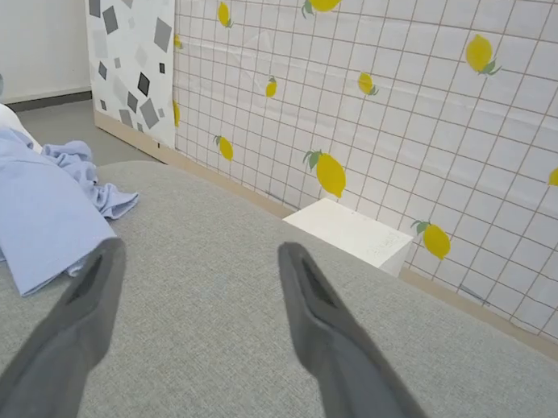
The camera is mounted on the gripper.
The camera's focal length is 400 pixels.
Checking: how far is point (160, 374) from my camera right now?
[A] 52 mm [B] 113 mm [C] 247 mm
C
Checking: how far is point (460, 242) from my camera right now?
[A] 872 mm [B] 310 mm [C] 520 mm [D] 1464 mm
A
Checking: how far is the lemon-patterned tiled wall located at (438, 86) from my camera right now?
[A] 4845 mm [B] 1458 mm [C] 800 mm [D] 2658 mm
C
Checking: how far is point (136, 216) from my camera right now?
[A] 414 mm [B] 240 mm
A
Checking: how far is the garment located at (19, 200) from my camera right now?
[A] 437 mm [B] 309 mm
B
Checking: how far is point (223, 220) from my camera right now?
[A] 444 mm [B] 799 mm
A
